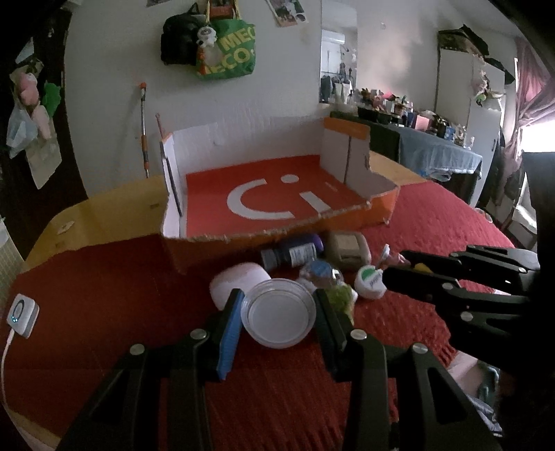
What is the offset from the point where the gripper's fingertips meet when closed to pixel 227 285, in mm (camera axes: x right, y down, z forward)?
(-40, 1, 32)

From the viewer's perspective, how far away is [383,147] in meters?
0.887

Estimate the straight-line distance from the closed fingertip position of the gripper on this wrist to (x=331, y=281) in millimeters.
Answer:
66

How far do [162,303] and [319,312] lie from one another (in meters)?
0.147

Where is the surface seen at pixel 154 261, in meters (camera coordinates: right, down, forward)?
(-0.140, 0.023, 0.212)

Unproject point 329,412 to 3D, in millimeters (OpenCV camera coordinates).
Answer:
(34, 113, 104)

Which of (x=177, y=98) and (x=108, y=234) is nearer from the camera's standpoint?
(x=108, y=234)

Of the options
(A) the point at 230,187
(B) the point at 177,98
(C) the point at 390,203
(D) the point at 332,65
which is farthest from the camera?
(D) the point at 332,65

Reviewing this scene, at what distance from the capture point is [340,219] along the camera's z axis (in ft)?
0.681

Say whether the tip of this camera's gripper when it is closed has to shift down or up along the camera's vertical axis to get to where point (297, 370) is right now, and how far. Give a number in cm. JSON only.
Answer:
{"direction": "down", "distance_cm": 5.7}

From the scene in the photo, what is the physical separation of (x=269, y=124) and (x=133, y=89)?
47.51 inches

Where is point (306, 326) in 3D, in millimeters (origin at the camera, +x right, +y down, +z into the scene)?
(16, 47, 110)

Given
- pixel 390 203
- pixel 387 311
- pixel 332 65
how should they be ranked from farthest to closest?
pixel 332 65 → pixel 390 203 → pixel 387 311

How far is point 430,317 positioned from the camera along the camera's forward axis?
0.500ft

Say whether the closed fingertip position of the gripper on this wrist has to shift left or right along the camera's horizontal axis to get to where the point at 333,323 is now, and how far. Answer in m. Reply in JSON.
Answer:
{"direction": "right", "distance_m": 0.025}

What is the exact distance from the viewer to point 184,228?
25.4 centimetres

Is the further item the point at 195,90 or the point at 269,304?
the point at 195,90

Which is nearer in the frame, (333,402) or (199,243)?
(333,402)

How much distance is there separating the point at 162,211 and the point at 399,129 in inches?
46.56

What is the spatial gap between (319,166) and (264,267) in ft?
0.956

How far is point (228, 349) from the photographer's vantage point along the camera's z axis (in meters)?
0.078

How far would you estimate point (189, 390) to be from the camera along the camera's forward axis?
1.87 inches

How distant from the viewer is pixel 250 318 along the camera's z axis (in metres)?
0.112

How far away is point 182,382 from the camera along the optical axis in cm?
5.0

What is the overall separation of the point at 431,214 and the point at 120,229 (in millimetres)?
508

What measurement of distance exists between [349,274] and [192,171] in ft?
0.967

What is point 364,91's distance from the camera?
1159mm
